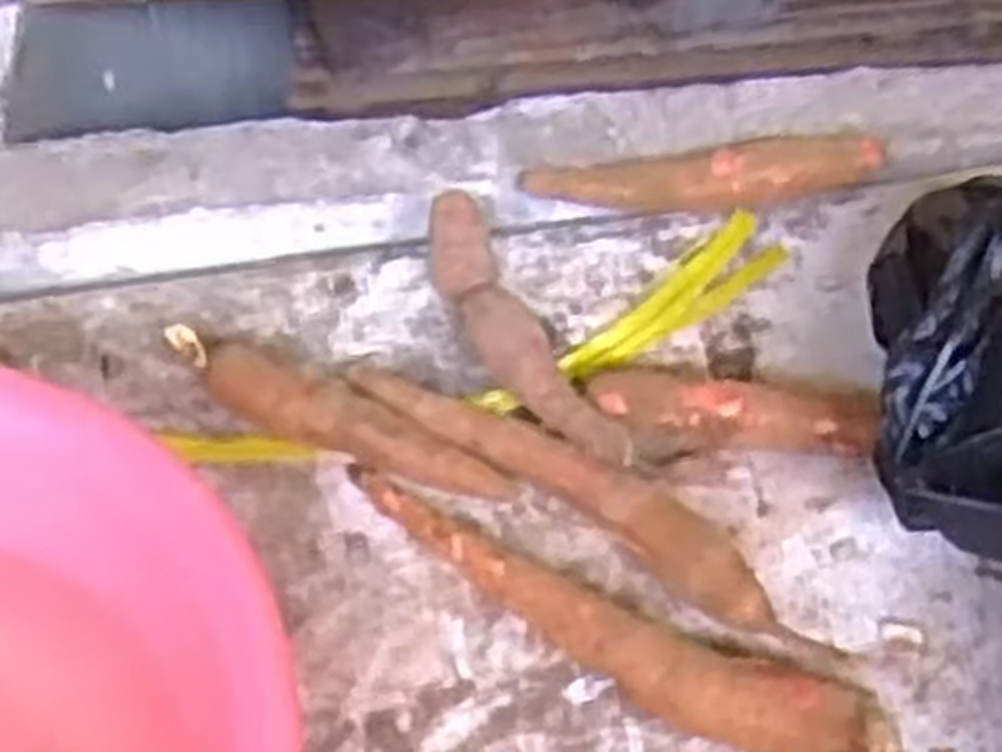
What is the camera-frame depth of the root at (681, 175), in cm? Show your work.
Edge pixels: (528, 194), (887, 148)
Physical span across the view: about 19.9 cm
Span in pixels = sqrt((887 - 528)^2 + (194 - 148)^2) = 362 px
Focal length: about 1460 px
Depth = focal length * physical span / span in pixels = 1460 * 19.9 / 362 = 80.3 cm
